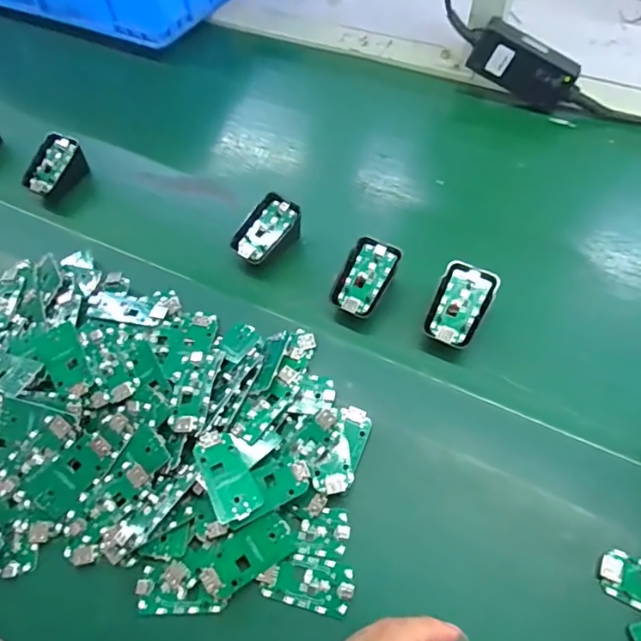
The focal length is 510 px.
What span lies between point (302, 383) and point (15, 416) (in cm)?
21.5

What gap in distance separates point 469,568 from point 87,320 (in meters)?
0.346

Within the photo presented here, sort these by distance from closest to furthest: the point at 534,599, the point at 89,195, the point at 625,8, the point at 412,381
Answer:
the point at 534,599, the point at 412,381, the point at 89,195, the point at 625,8

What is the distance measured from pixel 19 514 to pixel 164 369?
0.466ft

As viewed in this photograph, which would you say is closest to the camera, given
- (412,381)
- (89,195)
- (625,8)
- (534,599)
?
(534,599)

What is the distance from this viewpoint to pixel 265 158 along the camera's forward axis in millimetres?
575

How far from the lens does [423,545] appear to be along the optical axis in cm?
35.0

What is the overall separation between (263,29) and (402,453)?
0.629m

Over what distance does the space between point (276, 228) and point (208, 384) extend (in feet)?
0.555

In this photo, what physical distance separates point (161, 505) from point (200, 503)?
0.026m

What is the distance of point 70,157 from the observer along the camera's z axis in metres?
0.549

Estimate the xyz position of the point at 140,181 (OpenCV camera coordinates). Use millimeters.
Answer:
(-199, -153, 564)

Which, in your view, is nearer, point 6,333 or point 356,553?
point 356,553

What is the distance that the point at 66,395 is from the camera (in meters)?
0.388

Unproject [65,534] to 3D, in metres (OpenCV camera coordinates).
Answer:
(-0.180, 0.151, 0.362)

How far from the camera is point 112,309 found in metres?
0.434

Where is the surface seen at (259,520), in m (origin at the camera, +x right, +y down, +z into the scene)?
(-0.042, 0.138, 0.352)

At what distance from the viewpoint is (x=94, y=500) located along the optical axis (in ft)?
1.197

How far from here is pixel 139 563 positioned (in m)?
0.352

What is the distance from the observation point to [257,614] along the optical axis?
334mm

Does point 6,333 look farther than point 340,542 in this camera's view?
Yes

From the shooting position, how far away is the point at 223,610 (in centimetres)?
33.6

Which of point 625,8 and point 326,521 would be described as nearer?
point 326,521
